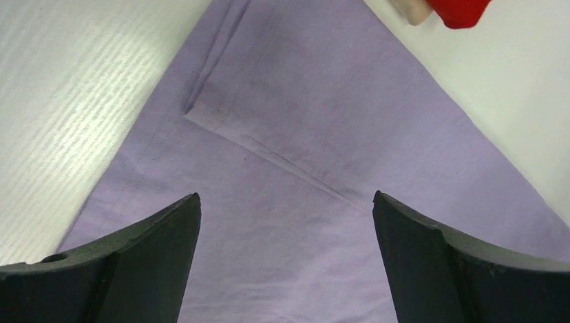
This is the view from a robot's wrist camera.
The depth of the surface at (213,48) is 0.179 m.
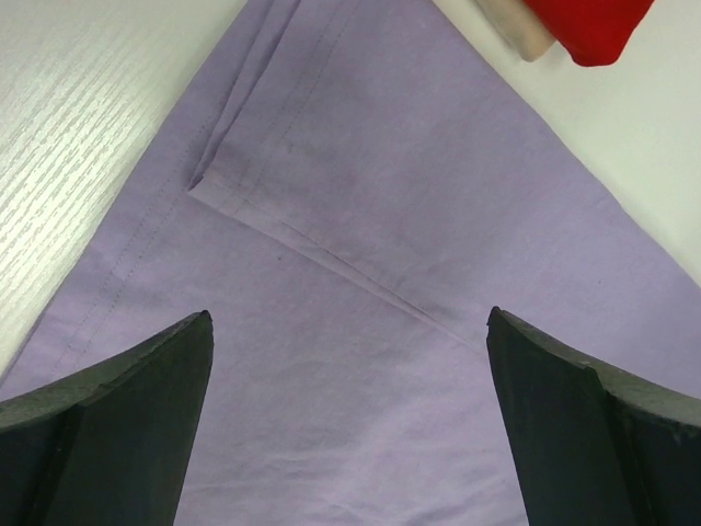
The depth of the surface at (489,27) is 0.219 m.
